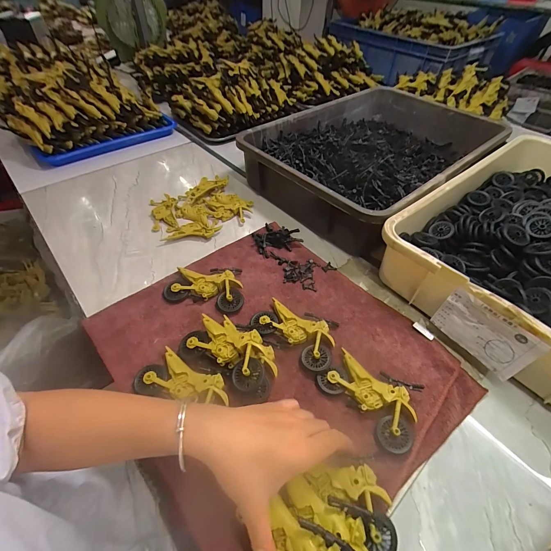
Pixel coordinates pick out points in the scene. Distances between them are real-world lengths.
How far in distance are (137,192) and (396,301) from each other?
541 mm

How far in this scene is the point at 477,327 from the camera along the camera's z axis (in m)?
0.359

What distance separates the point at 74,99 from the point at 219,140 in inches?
12.16

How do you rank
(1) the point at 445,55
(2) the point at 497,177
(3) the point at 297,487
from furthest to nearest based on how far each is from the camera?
1. (1) the point at 445,55
2. (2) the point at 497,177
3. (3) the point at 297,487

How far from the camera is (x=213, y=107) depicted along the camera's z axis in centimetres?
74.5

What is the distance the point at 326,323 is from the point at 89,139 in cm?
66.3

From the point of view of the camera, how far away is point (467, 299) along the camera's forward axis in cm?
35.3

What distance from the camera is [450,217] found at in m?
0.500

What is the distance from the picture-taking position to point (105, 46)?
1.110 metres

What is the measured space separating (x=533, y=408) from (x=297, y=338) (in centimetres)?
28.5

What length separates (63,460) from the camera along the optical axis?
0.267 metres

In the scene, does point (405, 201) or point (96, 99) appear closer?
point (405, 201)

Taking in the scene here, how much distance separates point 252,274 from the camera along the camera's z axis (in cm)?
46.9

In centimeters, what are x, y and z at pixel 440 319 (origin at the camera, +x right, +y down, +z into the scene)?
(21.7, 5.8, 39.2)

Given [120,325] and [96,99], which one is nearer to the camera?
[120,325]

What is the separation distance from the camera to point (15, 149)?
0.726 m

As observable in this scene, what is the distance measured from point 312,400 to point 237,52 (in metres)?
1.307

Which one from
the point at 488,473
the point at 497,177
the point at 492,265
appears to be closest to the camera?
the point at 488,473

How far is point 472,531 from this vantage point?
27.7cm

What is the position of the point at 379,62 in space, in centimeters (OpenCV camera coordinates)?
(34.7, -71.5, 99.9)

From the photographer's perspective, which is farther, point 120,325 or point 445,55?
point 445,55

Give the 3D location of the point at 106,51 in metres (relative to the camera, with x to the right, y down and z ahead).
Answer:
(-0.635, -0.842, 1.119)

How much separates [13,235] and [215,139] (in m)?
0.530
